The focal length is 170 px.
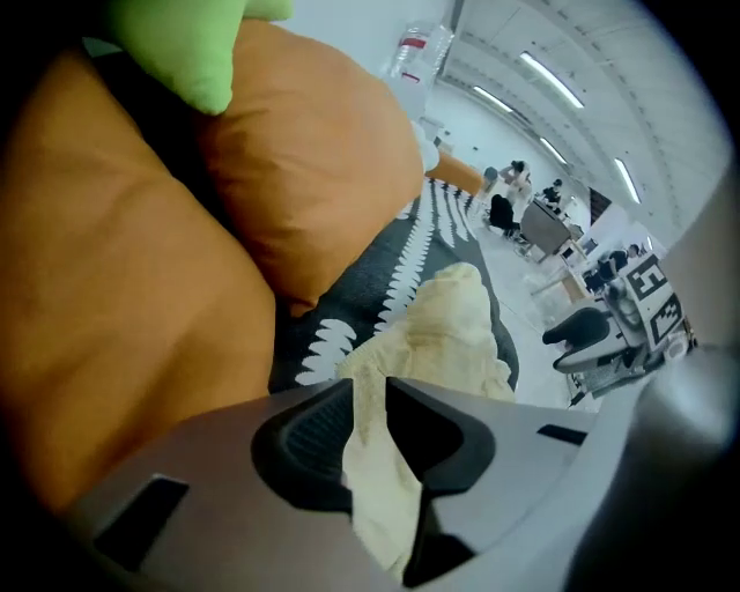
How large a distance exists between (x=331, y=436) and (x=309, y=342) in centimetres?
12.8

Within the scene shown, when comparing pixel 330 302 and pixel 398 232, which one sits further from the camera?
pixel 398 232

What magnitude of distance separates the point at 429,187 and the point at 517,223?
241.6cm

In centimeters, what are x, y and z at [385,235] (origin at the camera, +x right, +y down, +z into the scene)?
(3.7, -12.3, 34.5)

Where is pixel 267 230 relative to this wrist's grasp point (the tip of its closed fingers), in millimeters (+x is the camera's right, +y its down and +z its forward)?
(-101, -113, 34)

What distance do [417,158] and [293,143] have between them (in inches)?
14.31

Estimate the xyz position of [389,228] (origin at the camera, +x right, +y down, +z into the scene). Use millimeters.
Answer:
(47, -145, 362)

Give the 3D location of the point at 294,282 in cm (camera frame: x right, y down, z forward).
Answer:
(-7.9, -1.3, 17.9)

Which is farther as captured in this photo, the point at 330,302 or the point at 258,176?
the point at 330,302

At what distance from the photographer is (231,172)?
108 mm

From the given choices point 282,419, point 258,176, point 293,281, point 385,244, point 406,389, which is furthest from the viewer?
point 385,244

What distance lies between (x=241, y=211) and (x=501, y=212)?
3013 mm

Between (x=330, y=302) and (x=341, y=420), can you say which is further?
(x=330, y=302)

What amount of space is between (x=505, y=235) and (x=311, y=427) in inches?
127.86

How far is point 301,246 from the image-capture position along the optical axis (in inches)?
6.45

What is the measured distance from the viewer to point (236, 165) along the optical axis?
105 millimetres

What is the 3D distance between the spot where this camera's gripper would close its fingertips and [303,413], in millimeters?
61

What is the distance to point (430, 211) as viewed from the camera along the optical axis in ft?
1.626

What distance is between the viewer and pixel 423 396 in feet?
0.245

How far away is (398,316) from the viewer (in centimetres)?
25.0

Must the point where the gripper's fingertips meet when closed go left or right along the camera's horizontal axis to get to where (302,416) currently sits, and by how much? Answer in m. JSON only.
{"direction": "left", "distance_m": 0.033}

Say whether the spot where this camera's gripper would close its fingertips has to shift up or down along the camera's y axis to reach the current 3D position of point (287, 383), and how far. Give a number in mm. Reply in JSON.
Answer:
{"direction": "down", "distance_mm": 38}

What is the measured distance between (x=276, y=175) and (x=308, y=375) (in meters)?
0.196

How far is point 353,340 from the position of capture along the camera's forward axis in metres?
0.210

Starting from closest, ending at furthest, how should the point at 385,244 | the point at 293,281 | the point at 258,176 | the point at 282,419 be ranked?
1. the point at 282,419
2. the point at 258,176
3. the point at 293,281
4. the point at 385,244

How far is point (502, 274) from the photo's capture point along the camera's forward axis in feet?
4.908

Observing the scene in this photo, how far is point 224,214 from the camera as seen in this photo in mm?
131
